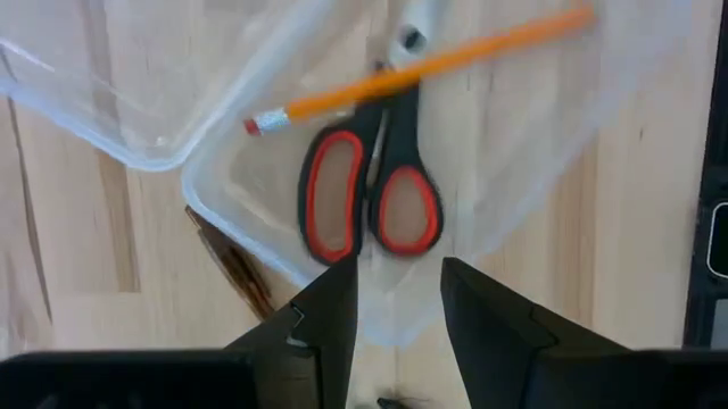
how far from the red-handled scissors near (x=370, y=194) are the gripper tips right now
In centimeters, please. 9
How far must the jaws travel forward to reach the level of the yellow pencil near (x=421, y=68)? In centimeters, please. 11
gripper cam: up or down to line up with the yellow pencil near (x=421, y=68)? up
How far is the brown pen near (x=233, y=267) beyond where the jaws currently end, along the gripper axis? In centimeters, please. 7
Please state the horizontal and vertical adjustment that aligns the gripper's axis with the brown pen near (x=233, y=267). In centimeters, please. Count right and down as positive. [-8, 4]
